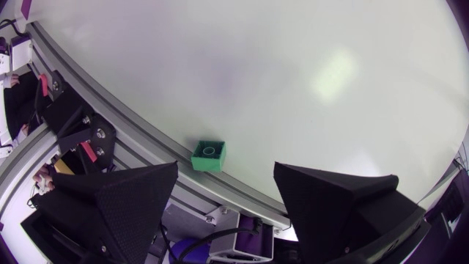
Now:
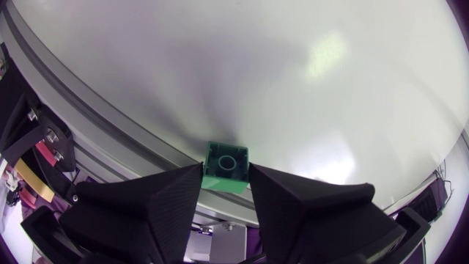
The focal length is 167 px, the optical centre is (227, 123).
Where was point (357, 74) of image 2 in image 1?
[293, 76]
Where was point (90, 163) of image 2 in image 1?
[127, 158]
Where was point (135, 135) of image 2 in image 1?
[157, 136]
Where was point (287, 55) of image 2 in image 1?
[237, 76]
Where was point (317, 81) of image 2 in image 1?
[262, 88]
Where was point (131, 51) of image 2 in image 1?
[154, 84]
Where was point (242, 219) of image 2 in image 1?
[234, 203]
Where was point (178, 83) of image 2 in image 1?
[181, 101]
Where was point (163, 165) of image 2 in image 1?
[174, 155]
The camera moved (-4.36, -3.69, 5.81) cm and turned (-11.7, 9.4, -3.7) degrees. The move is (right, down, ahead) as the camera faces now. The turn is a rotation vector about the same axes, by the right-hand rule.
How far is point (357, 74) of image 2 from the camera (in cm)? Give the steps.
Match in image 1: (293, 76)
Lens distortion: too large to triangulate
Estimated depth ~ 8.1 cm
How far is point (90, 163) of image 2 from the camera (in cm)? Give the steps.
Match in image 1: (127, 158)
Lens distortion: too large to triangulate
Estimated depth ~ 10.1 cm
